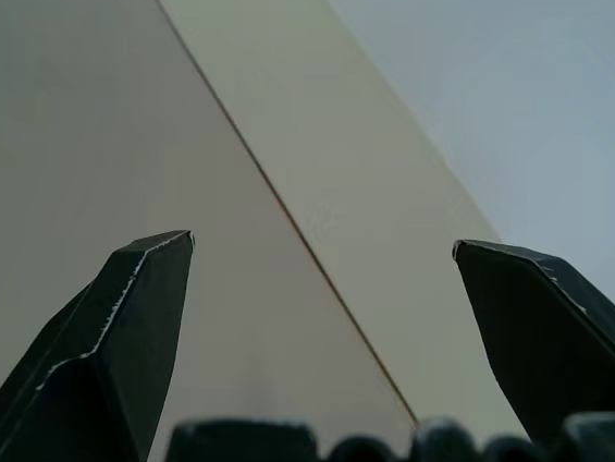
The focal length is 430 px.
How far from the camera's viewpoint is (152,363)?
7.3 centimetres

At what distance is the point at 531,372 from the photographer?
0.074 m

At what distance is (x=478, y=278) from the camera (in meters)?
0.092

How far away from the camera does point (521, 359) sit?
0.077 metres

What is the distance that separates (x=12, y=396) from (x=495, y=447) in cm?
6.2

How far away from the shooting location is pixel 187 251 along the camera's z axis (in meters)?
0.100

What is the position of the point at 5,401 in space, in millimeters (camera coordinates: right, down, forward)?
(-38, 21, 53)

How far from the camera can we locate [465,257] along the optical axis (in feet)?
0.324

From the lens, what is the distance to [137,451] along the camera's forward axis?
0.217 ft

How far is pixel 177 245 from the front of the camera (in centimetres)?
9.1

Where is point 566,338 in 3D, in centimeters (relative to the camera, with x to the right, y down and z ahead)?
(3.9, 1.6, 6.6)

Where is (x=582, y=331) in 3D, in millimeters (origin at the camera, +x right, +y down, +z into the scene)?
(40, 15, 63)

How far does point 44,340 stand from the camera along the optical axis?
58 mm
